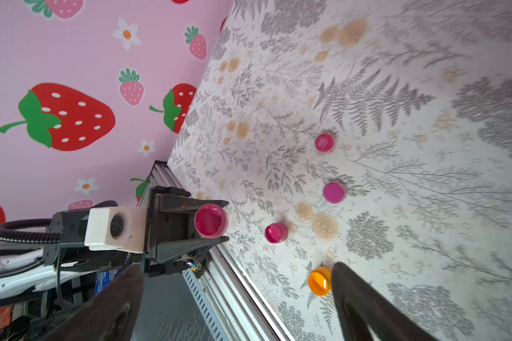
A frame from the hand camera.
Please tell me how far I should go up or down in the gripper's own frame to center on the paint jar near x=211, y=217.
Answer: Down by 39 mm.
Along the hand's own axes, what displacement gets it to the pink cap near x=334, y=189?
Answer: Right by 156 mm, down by 79 mm, forward by 198 mm.
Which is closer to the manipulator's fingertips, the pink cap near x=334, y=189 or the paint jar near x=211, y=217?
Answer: The paint jar.
